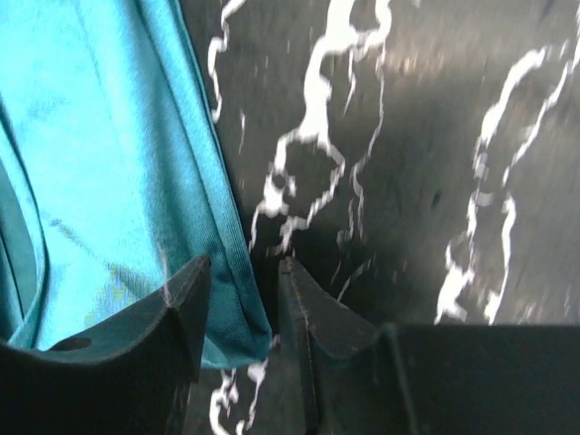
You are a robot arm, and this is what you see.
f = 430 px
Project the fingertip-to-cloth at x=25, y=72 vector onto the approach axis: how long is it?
2.7 inches
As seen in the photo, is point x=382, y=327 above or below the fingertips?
Below
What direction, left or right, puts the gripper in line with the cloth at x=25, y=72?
Left
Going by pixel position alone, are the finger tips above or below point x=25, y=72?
Below
